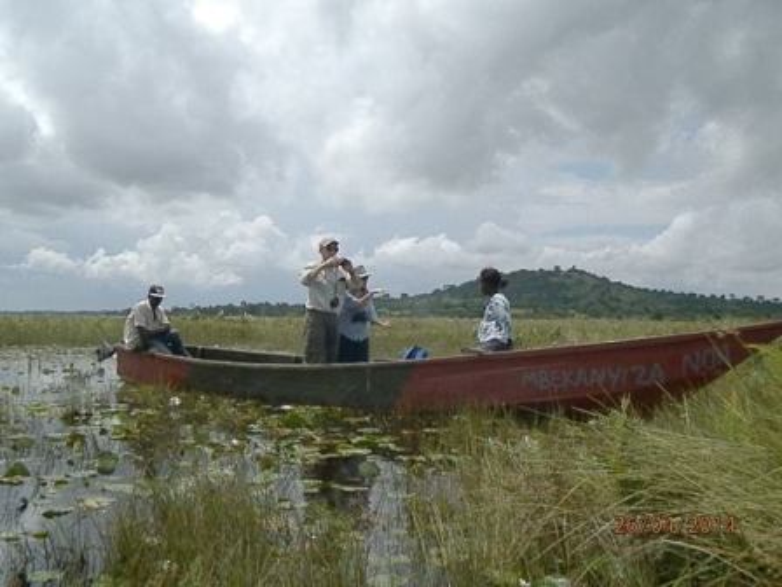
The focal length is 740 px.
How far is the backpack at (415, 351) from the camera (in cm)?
969.1
